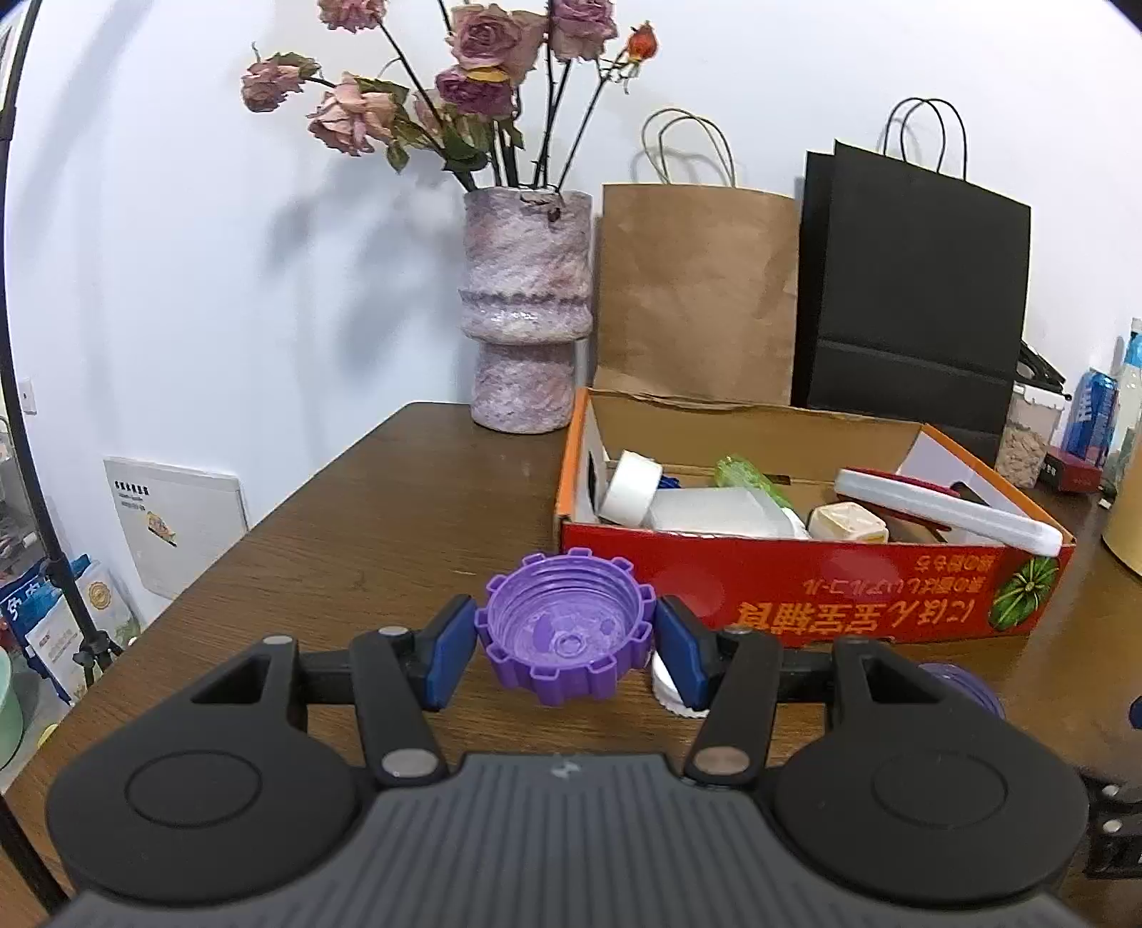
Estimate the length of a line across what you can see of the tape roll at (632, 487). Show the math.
True size ~ 2.6 cm
Edge pixels: (610, 482), (652, 498)
Size in pixels = sqrt((652 - 610)**2 + (498 - 482)**2) = 45 px
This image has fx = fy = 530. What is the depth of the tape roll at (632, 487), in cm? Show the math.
Distance from the camera = focal length * true size / size in pixels = 530 * 2.6 / 45 = 30.6 cm
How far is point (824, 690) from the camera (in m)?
0.091
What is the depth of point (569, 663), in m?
0.130
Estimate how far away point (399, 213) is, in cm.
55.7
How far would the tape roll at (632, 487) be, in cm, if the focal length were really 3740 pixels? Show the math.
Distance from the camera = focal length * true size / size in pixels = 3740 * 2.6 / 45 = 216.1 cm
